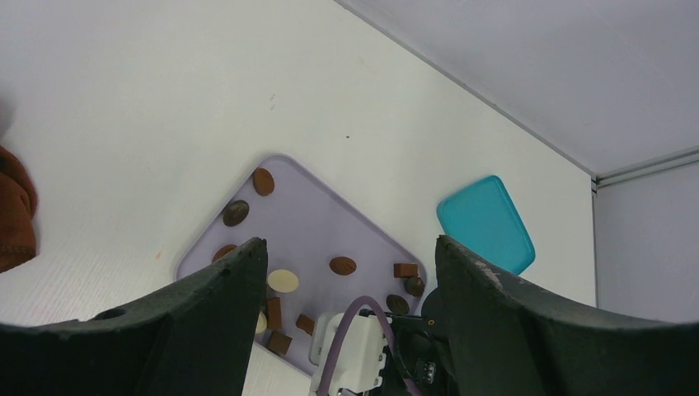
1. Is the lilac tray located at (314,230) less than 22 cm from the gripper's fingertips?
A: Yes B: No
B
